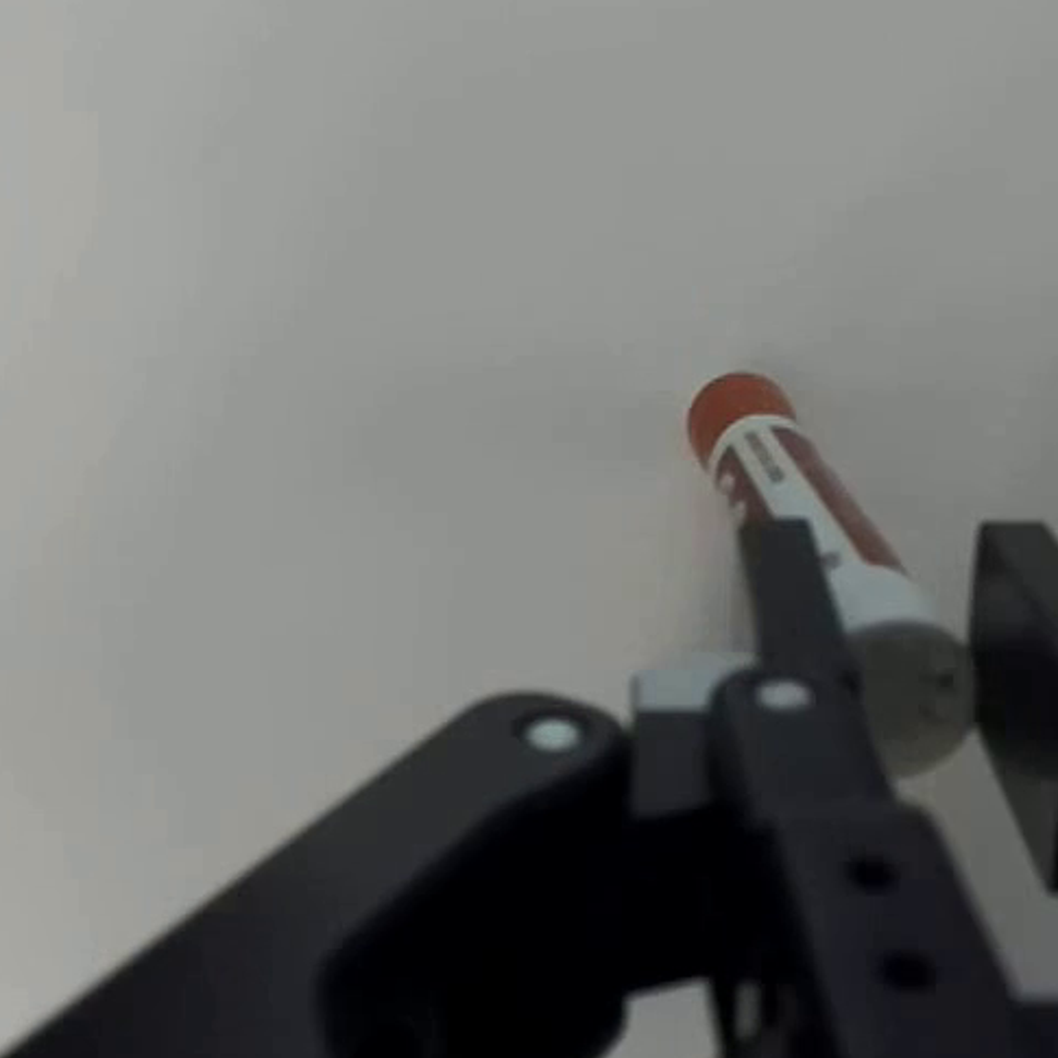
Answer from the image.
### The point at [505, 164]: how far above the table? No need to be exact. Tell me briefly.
Measured up from the table, the point at [505, 164] is at 0 centimeters.

